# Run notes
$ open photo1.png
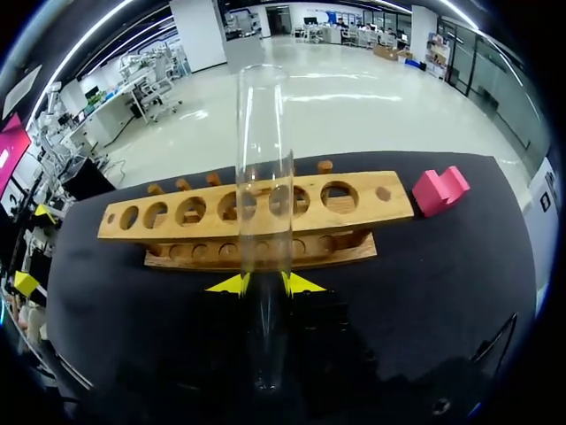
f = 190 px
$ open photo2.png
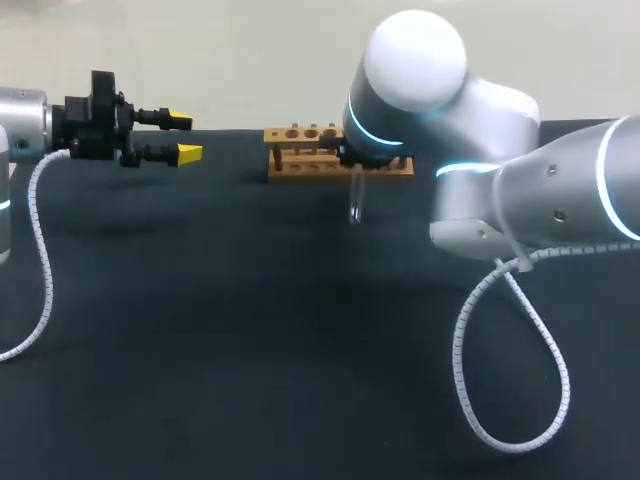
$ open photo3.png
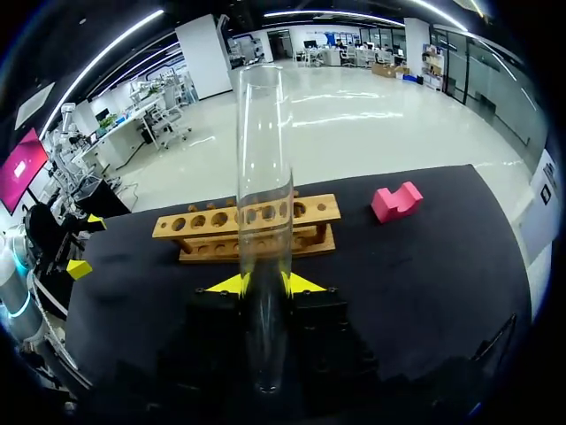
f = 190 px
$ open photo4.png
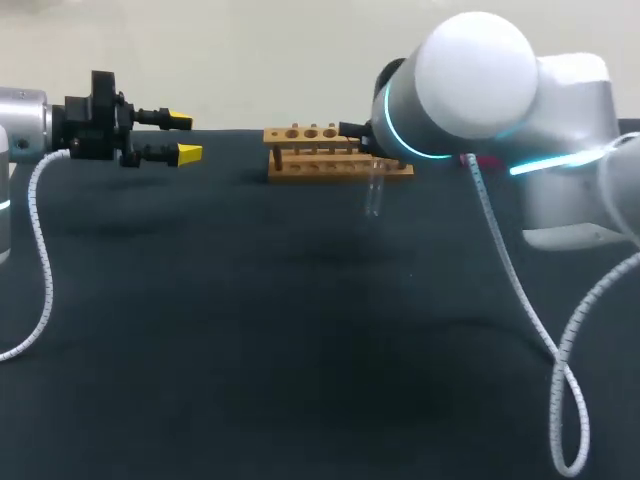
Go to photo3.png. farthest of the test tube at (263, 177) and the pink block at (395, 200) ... The pink block.
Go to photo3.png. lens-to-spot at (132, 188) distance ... 200 cm.
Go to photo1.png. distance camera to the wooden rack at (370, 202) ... 10 cm.
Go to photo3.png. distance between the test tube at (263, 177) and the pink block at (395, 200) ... 25 cm.
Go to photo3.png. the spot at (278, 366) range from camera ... 7 cm.
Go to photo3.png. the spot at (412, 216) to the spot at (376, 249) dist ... 10 cm.
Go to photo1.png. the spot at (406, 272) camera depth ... 14 cm.
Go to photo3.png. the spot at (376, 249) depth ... 24 cm.
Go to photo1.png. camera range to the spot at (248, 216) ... 9 cm.
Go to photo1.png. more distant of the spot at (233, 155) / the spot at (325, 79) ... The spot at (325, 79).
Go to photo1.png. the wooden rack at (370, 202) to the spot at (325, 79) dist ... 300 cm.
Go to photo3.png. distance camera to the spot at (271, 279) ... 9 cm.
